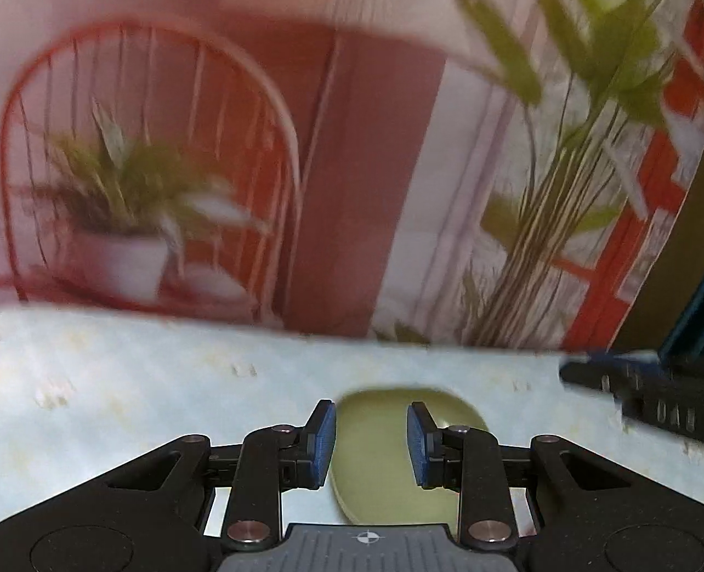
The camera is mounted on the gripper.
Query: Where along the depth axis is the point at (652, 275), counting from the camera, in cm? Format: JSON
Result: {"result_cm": 50.5}
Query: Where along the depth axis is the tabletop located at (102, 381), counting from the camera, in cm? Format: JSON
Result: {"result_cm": 33.2}
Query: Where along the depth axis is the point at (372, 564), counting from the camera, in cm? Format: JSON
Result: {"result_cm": 5.1}
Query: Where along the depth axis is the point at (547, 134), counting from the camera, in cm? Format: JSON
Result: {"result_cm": 39.5}
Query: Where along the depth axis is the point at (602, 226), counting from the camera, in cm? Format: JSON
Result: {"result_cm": 45.5}
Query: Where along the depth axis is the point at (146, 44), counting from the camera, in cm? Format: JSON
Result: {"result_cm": 32.2}
